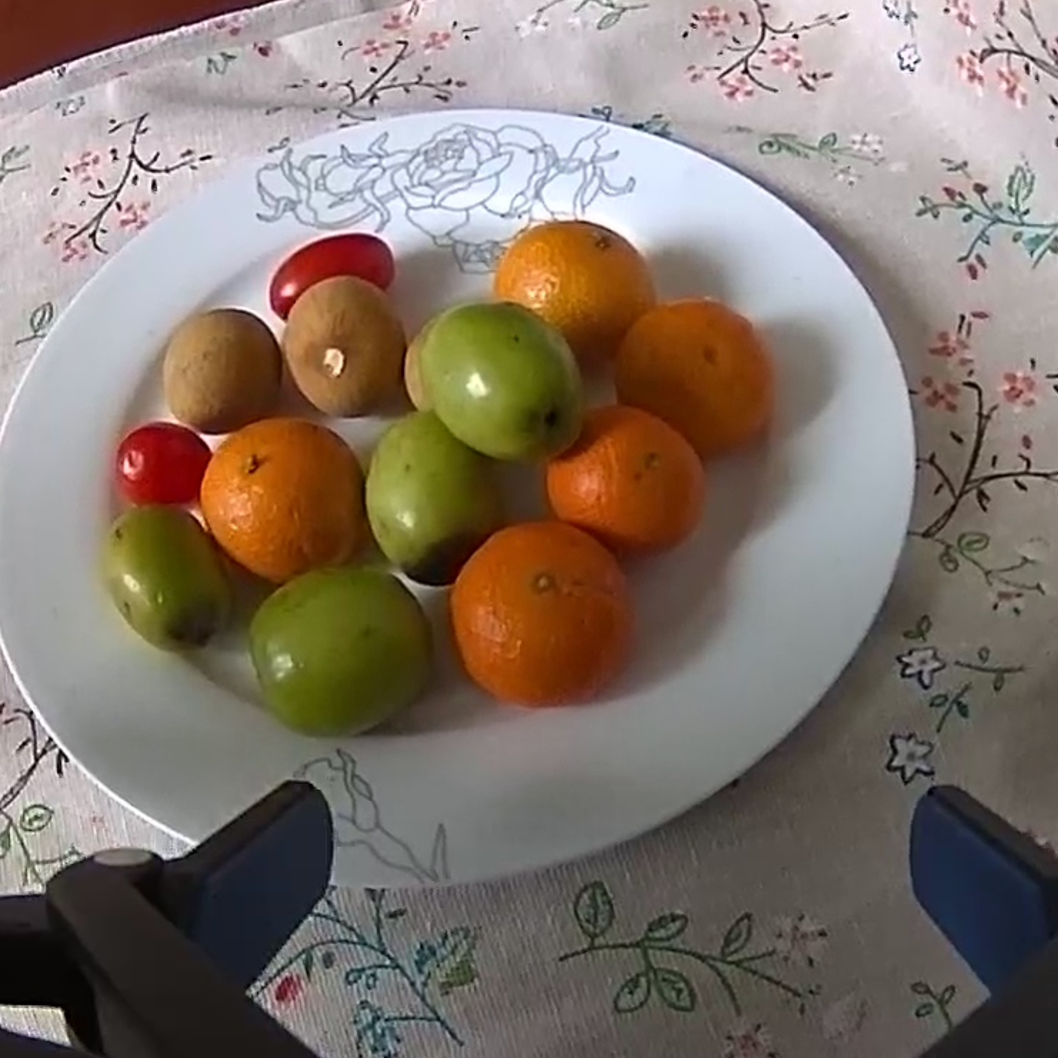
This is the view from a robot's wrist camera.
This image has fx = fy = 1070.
Would a negative result for the width of the white plate seen at [748, 617] minus the width of the green fruit seen at [344, 650] indicate a calculation mistake?
(a) no
(b) yes
(b)
Where, left or right, would the cherry tomato seen at [367, 257] be in a left-right mirrored copy of the picture?
(a) left
(b) right
(b)
If the picture stays fixed, which way must the frame move to put the green fruit seen at [344, 650] in the centre, right or left?
(a) right
(b) left
(b)
If your eyes travel up the frame, which of the green fruit seen at [344, 650] or the cherry tomato seen at [367, 257] is the final one they meet?
(a) the green fruit
(b) the cherry tomato
(b)
